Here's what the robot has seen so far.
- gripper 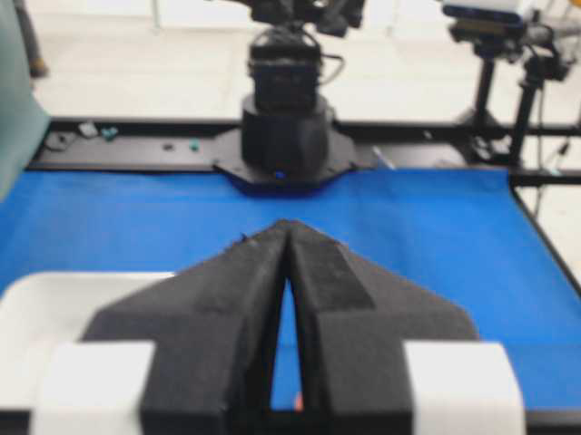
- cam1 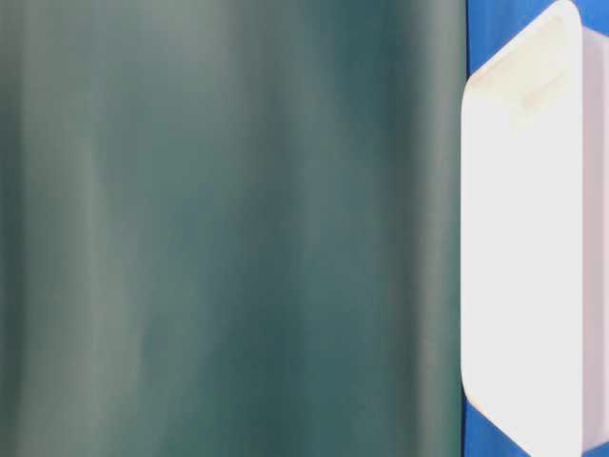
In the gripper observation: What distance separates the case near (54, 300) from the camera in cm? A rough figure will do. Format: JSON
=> {"answer_cm": 53}
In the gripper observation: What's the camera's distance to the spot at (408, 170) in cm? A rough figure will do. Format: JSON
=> {"answer_cm": 82}
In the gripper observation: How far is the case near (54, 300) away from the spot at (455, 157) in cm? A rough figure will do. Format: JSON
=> {"answer_cm": 60}
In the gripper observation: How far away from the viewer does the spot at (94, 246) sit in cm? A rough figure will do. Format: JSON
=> {"answer_cm": 66}
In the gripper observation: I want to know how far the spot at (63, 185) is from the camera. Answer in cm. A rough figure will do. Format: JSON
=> {"answer_cm": 77}
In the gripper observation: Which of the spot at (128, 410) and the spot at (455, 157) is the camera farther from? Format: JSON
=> {"answer": "spot at (455, 157)"}
